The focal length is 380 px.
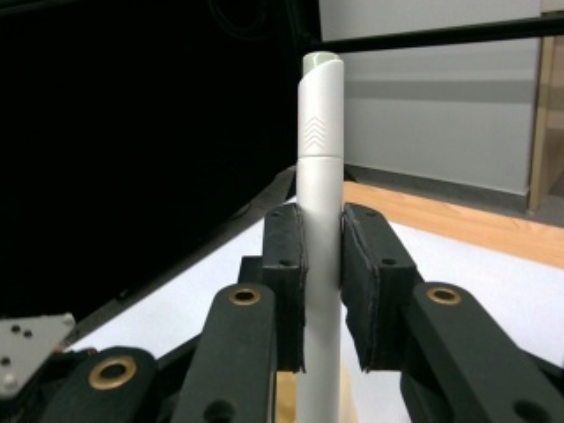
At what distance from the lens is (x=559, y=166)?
147.1cm

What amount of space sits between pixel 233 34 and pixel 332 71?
124.3 cm

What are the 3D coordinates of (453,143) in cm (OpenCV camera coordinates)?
(65.5, -25.8, 144.5)

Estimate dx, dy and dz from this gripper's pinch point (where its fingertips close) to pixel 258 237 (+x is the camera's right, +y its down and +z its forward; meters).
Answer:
(-0.042, 0.028, 0.409)

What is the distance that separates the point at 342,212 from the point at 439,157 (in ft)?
5.116

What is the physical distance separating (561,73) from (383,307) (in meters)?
1.429

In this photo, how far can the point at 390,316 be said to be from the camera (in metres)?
0.072

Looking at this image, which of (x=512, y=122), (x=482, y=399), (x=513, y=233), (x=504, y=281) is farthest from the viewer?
(x=512, y=122)

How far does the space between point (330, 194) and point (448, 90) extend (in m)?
1.466

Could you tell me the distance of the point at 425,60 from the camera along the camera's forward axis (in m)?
1.375

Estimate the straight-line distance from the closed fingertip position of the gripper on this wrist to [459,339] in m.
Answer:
0.060

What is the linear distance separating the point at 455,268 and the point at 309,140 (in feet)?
1.107

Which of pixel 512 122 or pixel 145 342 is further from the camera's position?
pixel 512 122

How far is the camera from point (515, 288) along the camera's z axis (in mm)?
347

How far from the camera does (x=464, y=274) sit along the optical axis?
1.232 ft

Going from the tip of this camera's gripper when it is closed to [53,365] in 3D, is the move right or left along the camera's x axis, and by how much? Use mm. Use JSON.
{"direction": "left", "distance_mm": 166}

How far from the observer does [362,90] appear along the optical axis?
1.615 metres

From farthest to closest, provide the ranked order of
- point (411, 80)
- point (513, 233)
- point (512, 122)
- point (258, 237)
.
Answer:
point (411, 80) > point (512, 122) > point (258, 237) > point (513, 233)

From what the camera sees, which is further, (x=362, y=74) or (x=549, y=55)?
(x=362, y=74)

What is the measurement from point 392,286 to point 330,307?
26mm

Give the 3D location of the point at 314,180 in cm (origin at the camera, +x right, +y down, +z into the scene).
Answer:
(0.8, -0.8, 9.7)

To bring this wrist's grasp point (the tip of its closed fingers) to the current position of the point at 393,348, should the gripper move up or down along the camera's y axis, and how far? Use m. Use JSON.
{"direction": "down", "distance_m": 0.020}

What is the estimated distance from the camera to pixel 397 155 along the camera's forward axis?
5.389 feet

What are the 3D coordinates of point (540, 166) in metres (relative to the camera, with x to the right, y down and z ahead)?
(0.877, -0.152, 1.279)

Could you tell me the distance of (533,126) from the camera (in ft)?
4.065

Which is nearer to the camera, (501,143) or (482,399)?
(482,399)

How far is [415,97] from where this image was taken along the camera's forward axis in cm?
146.7
